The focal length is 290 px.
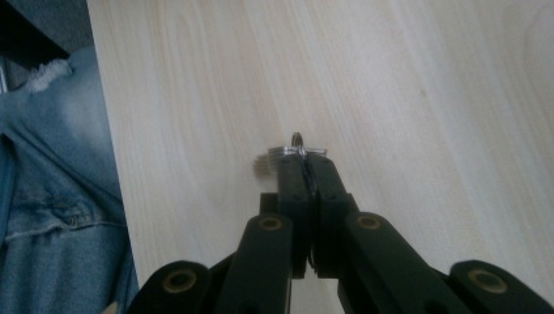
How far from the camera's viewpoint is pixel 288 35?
16.5 cm

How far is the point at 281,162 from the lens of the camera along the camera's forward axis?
4.30 inches

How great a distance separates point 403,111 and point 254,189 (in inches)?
3.56

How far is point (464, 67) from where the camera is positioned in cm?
14.7

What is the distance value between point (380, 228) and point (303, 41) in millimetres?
126

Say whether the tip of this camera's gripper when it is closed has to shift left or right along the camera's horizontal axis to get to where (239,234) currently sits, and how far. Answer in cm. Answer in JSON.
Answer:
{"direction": "left", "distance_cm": 2.9}

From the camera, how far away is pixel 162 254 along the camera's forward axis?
0.17 m

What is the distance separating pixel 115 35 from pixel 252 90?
0.10 m

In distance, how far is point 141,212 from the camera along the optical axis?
0.17 meters

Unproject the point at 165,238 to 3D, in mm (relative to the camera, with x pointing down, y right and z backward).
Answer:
(48, -65, -166)

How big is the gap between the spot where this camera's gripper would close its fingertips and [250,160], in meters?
0.06

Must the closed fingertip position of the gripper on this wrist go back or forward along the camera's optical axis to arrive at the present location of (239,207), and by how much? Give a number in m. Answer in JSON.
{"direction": "forward", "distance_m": 0.048}

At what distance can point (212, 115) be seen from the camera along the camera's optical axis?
16.8 centimetres

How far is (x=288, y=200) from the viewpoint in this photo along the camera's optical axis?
0.08 meters

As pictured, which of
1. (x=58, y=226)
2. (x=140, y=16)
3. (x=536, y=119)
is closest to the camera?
(x=536, y=119)

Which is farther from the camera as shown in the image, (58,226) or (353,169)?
(58,226)

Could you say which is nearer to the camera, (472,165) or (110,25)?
(472,165)

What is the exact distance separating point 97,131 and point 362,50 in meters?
0.23

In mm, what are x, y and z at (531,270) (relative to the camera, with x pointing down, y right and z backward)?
(54, 121, -134)

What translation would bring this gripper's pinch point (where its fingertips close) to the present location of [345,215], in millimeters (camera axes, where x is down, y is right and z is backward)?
(9, 10, 35)

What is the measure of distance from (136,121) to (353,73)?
0.436ft

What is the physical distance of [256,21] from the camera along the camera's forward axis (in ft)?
0.55

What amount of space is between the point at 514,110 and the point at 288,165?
0.12 meters

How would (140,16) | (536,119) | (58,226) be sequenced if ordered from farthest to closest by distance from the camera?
1. (58,226)
2. (140,16)
3. (536,119)

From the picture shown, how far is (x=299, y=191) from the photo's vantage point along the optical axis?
83mm

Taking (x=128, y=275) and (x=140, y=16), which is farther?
(x=128, y=275)

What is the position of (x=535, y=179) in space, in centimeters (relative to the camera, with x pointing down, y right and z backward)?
(1.1, 12.6, -13.7)
